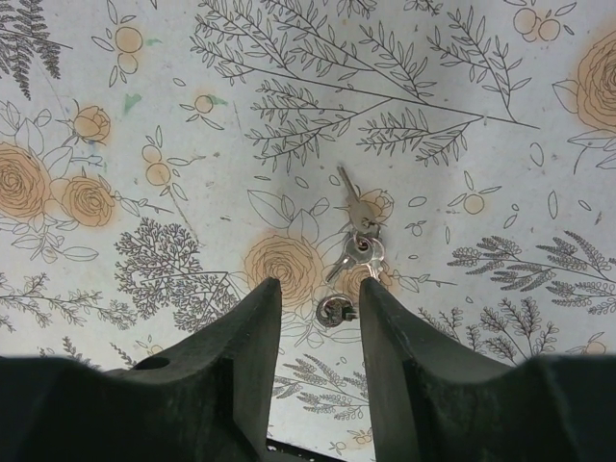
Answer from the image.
which one closer to camera, point (611,101) or point (43,265)?

Between point (611,101) and point (43,265), the one more in the foreground is point (611,101).

Find the distance between point (506,193) and the camera. Use centimeters.

The depth of point (506,193) is 18.5 cm.

point (272,99) vs point (302,419), which is further away

Of the two, point (272,99) and point (302,419), the farther is point (302,419).

Point (353,44) and point (302,419): distance (centimeters)?

Point (353,44) and point (302,419) sit about 19.9 cm from each other.

Need depth of point (353,44) from the camera. Use centimeters.

From where the picture was taken, point (353,44) is about 17.6 cm away.

Point (43,265) and point (611,101): distance (centimeters)?

The straight-line distance between point (43,265) and point (611,101) is 28.8 cm.

Range to point (528,244) (centimeters)?

From the look of it, point (528,244) is 19.1 cm from the camera.

